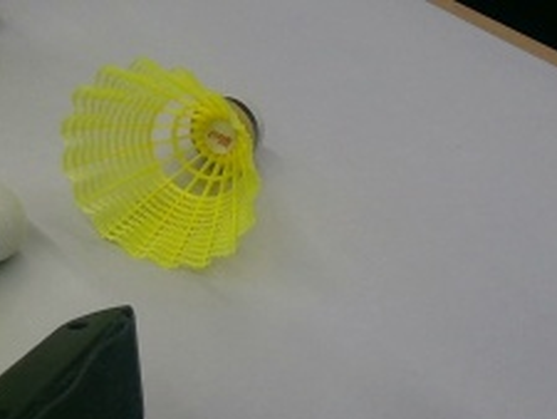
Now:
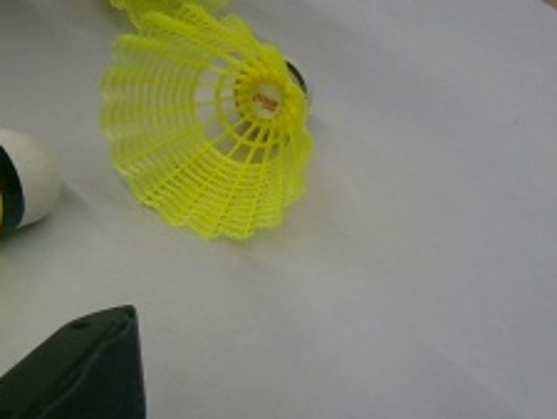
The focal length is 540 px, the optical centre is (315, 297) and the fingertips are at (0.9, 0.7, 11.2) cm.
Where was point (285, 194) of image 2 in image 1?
[238, 224]
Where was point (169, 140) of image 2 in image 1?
[129, 177]
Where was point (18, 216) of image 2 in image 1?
out of view
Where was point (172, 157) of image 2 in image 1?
[132, 193]
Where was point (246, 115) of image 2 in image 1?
[202, 151]
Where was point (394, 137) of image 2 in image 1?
[344, 165]
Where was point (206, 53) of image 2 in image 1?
[160, 97]
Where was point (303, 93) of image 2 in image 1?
[253, 129]
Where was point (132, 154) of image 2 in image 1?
[94, 193]
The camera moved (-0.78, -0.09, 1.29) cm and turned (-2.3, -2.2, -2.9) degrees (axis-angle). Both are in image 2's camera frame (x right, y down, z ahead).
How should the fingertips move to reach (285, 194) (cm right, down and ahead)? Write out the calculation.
Match in image 1: (238, 224)
Lens distortion: small
Corrected for the turn = (238, 224) rotated by (2.3, 2.2, 2.9) degrees = (263, 199)
Disparity in x = 263 - 285 = -22 px
Pixels from centre = 263 - 315 = -52 px
Depth = (focal length · move right - pixels from centre · move ahead) / disparity = (540 · (-0.78) - (-52) · 1.29) / (-22) = (-421.2 - (-67.08)) / (-22) = -354.12 / (-22) = 16.1 cm
Right of the camera = (x - centre x) · depth / focal length = (285 - 315) · 16.1 / 540 = -0.9 cm
Down from the camera = (y - centre y) · depth / focal length = (194 - 297) · 16.1 / 540 = -3.1 cm
Offset = (right, down, depth) - fingertips = (-0.9, -3.1, 16.1) - (0.9, 0.7, 11.2) = (-1.8, -3.8, 4.9) cm
Between the fingers? no
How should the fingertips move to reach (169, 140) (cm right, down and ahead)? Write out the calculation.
Match in image 1: (129, 177)
Lens distortion: small
Corrected for the turn = (129, 177) rotated by (2.3, 2.2, 2.9) degrees = (157, 147)
Disparity in x = 157 - 169 = -12 px
Pixels from centre = 157 - 315 = -158 px
Depth = (focal length · move right - pixels from centre · move ahead) / disparity = (540 · (-0.78) - (-158) · 1.29) / (-12) = (-421.2 - (-203.82)) / (-12) = -217.38 / (-12) = 18.1 cm
Right of the camera = (x - centre x) · depth / focal length = (169 - 315) · 18.1 / 540 = -4.9 cm
Down from the camera = (y - centre y) · depth / focal length = (140 - 297) · 18.1 / 540 = -5.3 cm
Offset = (right, down, depth) - fingertips = (-4.9, -5.3, 18.1) - (0.9, 0.7, 11.2) = (-5.8, -6.0, 6.9) cm
Between the fingers? no
